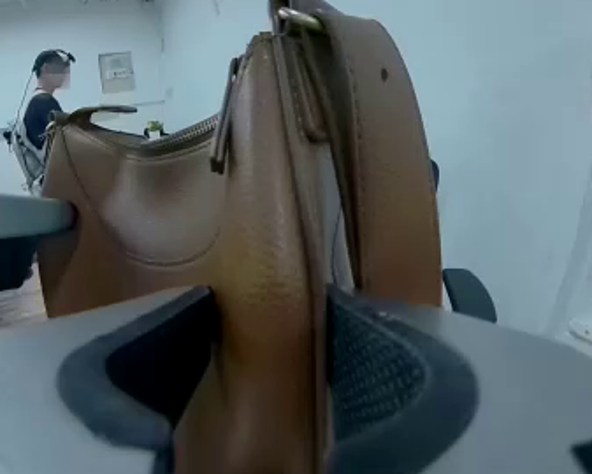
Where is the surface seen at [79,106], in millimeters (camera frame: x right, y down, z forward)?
(-2680, -1460, 2371)

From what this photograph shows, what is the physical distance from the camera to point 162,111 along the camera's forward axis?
3.11m

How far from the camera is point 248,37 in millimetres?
1505

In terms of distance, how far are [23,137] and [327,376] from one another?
199.8 cm

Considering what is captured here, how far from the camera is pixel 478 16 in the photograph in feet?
2.08

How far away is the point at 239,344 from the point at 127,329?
0.04 metres

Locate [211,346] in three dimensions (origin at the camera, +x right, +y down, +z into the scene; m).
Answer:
(-0.033, 0.045, 0.106)

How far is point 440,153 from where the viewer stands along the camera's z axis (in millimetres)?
1003

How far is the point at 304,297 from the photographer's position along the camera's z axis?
0.291ft

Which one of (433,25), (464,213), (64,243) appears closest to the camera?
(64,243)

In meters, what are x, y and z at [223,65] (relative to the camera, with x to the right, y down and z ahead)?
(-0.594, -1.404, 1.838)

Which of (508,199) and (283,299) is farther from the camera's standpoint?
(508,199)

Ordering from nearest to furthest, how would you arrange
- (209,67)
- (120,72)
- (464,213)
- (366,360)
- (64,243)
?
(366,360)
(64,243)
(464,213)
(209,67)
(120,72)

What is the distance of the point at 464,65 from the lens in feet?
2.51

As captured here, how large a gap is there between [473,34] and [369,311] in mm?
1121

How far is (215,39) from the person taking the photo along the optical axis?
178.3cm

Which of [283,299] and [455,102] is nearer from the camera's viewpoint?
[283,299]

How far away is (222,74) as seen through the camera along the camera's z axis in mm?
1913

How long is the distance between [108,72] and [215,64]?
5.999ft

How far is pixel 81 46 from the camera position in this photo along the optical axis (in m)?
2.06

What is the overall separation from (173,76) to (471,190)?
3.38 m

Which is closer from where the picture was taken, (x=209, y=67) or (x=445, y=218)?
(x=445, y=218)

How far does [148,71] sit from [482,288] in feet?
13.05
